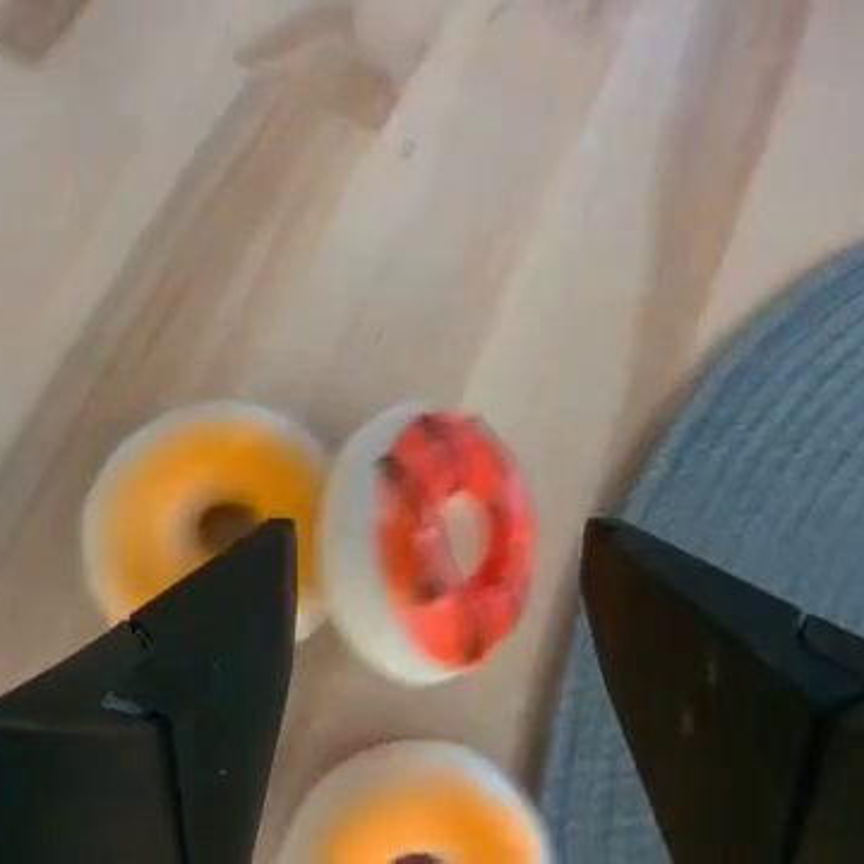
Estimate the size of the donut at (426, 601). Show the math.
Actual span ~ 4.6 cm
Edges: (426, 406), (426, 682)
Span in the image = 682 - 406 = 276 px
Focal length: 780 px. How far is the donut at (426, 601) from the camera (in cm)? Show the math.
Depth = focal length * actual span / span in the image = 780 * 4.6 / 276 = 13.0 cm
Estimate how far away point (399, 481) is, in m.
0.125
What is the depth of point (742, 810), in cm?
7.2
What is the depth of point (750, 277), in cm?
18.7
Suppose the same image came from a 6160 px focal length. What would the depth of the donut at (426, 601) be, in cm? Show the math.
Depth = focal length * actual span / span in the image = 6160 * 4.6 / 276 = 102.7 cm
